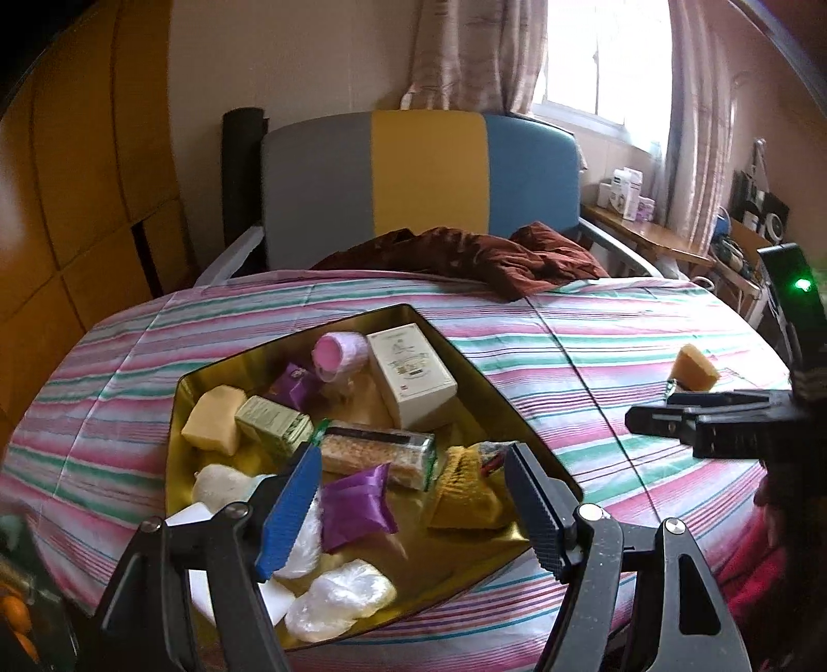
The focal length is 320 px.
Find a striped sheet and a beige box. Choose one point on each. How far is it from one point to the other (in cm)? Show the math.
Striped sheet: at (575, 353), depth ~ 37.6 cm
Beige box: at (414, 383), depth ~ 26.1 cm
Gap across the image ~ 21.3 cm
Depth gap = 37.6 - 26.1 = 11.5 cm
Distance = sqrt(gap across the image**2 + depth gap**2) = sqrt(21.3**2 + 11.5**2) = 24.2 cm
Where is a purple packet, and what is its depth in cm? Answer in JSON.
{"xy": [354, 507], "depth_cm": 19.2}
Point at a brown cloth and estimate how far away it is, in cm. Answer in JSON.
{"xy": [538, 260], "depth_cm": 50.8}
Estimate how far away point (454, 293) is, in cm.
48.5
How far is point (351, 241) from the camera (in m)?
0.963
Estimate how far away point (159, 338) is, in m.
0.419
